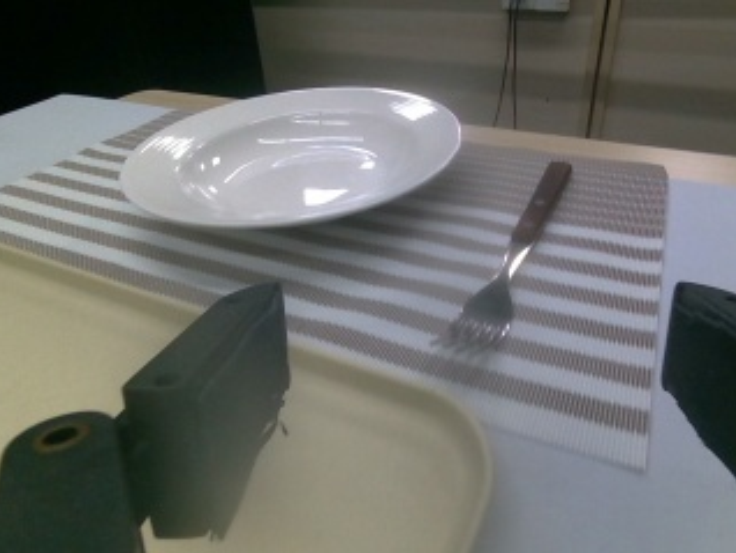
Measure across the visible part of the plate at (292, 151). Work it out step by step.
Actual size ≈ 20.3 cm
Edge pixels: (124, 186), (462, 129)
Apparent size = √((462 - 124)² + (186 - 129)²) = 343 px
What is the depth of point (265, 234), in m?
0.296
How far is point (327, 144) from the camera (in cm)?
37.7
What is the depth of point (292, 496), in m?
0.163
